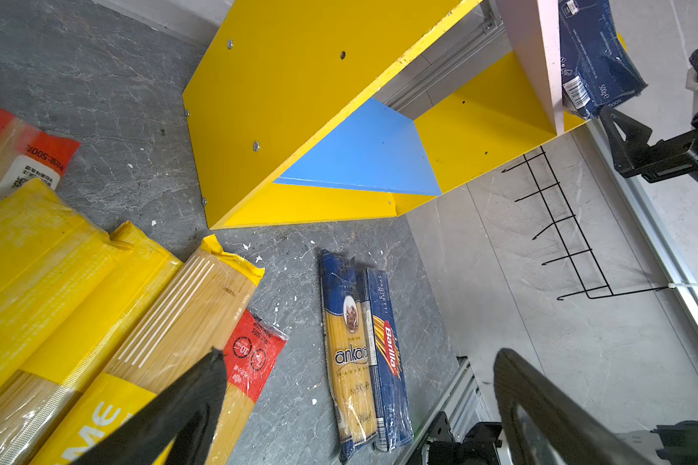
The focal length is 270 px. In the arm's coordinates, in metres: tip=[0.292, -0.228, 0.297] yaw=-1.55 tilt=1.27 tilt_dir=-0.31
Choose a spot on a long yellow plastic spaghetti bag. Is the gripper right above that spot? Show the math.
Long yellow plastic spaghetti bag: pixel (43, 256)
Spot straight below the gripper: (134, 416)
Gap right in the picture ≈ -0.110 m
Gap up in the picture ≈ 0.087 m
Picture right, in the arm's axes = (cos(yaw), sin(yaw)) = (cos(-1.55), sin(-1.55)) = (0.021, -1.000)
Picture up, in the arm's axes = (-sin(yaw), cos(yaw)) = (1.000, 0.021)
Move = gap right · picture right + gap up · picture up = -0.110 · (0.021, -1.000) + 0.087 · (1.000, 0.021) = (0.085, 0.112) m
Target = tip + move = (0.292, -0.228) + (0.085, 0.112) = (0.377, -0.116) m
Distance to move = √(0.085² + 0.112²) = 0.141 m
Lined up (within 0.02 m)? 0.141 ≥ 0.02, so no
